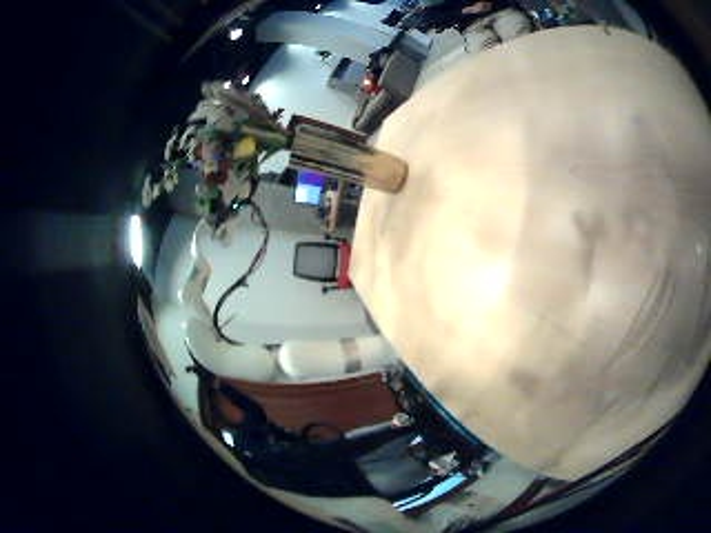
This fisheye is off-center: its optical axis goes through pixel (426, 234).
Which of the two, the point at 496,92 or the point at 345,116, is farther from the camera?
the point at 345,116

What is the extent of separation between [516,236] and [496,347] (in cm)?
14.7

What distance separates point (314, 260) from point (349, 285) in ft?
1.706

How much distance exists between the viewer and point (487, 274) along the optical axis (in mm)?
214

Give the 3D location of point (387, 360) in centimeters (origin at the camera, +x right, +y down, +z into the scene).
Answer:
(-10.9, 34.6, 38.2)

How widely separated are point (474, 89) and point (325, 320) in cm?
234.6

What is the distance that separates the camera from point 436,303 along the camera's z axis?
0.914 feet

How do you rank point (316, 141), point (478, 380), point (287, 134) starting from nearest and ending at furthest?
point (478, 380) < point (316, 141) < point (287, 134)

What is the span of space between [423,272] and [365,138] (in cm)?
448.7

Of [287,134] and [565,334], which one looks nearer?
[565,334]

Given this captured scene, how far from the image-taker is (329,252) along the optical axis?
5.939 feet

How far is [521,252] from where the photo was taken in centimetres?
18.3

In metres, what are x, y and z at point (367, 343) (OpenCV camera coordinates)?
(-0.162, 0.295, 0.388)

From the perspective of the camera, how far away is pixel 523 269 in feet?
0.583

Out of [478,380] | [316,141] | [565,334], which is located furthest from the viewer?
[316,141]

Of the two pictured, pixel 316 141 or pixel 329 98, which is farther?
pixel 329 98

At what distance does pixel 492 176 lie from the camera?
0.227 m

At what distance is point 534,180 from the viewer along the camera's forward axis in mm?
179

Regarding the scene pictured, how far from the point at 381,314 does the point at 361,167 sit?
38.8cm

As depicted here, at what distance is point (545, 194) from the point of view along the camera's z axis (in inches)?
6.57

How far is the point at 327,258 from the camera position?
5.832 feet

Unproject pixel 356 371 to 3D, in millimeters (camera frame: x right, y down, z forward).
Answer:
(-186, 360, 336)

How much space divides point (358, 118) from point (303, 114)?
137.3cm
